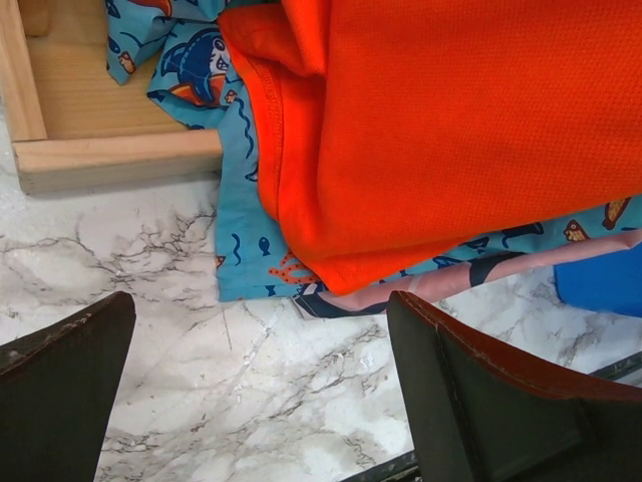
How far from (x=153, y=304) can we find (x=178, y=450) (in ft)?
0.325

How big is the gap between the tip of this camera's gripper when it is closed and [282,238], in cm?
17.2

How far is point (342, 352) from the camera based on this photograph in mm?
365

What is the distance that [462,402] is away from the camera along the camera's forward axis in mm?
93

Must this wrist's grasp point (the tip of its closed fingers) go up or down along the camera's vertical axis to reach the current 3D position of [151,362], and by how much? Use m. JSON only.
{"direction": "down", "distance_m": 0.060}

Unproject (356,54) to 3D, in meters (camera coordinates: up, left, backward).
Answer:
(0.104, -0.019, -0.246)

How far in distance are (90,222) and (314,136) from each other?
0.157 m

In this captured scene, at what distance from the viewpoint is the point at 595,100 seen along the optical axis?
18.0 cm

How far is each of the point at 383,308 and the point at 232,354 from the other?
0.115 meters

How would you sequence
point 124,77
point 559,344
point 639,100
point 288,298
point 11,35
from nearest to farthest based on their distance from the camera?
point 639,100 → point 11,35 → point 124,77 → point 288,298 → point 559,344

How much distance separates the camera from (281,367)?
332 millimetres

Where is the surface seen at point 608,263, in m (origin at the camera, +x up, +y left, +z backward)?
(-0.025, -0.311, -0.494)

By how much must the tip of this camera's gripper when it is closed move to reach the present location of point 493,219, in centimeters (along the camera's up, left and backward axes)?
(3.1, -10.6, -7.7)

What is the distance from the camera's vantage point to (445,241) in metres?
0.253

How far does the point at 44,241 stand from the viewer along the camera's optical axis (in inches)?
9.87

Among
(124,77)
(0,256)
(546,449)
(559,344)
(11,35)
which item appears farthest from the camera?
(559,344)

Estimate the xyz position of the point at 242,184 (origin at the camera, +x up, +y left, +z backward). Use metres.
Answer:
(0.038, 0.053, -0.287)

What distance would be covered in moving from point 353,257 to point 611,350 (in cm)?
51.0

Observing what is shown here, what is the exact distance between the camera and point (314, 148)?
0.294 meters

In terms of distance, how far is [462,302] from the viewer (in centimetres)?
45.6

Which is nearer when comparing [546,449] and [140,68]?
[546,449]

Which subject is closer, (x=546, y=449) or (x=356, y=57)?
(x=546, y=449)

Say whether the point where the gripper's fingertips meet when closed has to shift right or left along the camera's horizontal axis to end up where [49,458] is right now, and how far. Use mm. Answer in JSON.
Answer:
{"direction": "left", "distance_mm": 38}

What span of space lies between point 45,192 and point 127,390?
5.32 inches

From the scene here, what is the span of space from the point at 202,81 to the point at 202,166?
0.202 feet

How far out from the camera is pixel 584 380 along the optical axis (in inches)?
3.10

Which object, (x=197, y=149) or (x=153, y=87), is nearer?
(x=197, y=149)
